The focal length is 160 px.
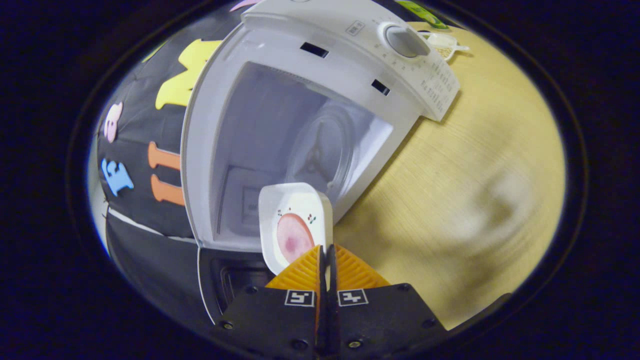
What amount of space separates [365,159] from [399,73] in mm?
133

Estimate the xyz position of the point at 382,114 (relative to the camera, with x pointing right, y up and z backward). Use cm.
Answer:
(6.8, 8.5, -15.0)

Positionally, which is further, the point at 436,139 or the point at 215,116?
the point at 436,139

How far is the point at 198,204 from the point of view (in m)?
0.136

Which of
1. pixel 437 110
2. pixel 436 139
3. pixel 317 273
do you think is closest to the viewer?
pixel 317 273

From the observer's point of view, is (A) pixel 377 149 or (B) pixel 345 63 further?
(A) pixel 377 149

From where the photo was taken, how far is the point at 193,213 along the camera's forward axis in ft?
0.456

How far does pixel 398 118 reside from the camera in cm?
15.7

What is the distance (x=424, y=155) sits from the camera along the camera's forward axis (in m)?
0.167

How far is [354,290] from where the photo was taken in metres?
0.065

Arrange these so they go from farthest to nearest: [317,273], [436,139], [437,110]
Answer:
[436,139]
[437,110]
[317,273]

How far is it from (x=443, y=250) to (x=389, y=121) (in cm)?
17.7

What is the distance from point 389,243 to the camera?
187 millimetres

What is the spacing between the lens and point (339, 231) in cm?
28.2

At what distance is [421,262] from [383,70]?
0.752 feet

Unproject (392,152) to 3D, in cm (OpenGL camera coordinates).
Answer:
(9.6, 4.7, -19.4)

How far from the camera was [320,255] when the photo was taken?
11.7cm

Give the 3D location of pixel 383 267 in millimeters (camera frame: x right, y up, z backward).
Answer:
(89, -135, -182)

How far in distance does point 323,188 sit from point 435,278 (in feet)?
0.751

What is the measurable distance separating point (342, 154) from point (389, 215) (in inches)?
4.84

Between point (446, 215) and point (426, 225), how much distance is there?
0.092 feet

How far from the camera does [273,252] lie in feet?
0.664
